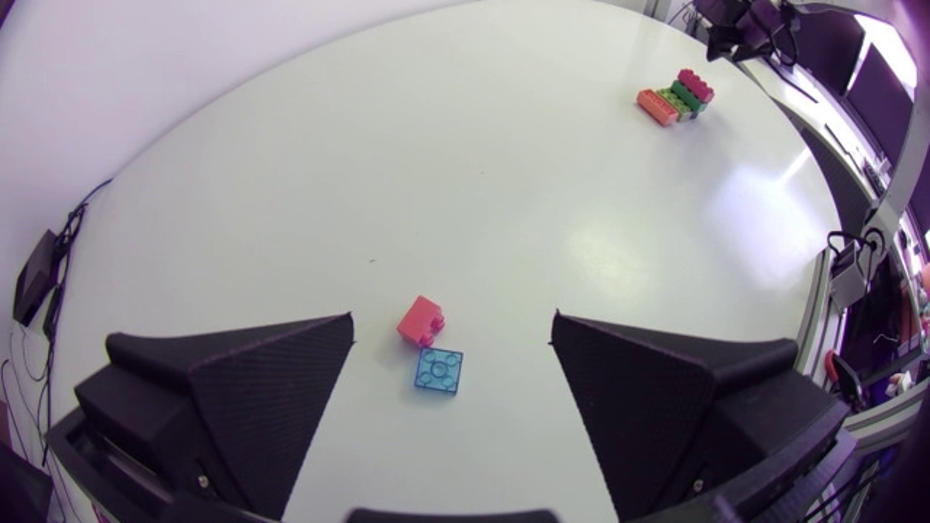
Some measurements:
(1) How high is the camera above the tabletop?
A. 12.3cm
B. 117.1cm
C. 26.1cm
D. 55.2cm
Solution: C.
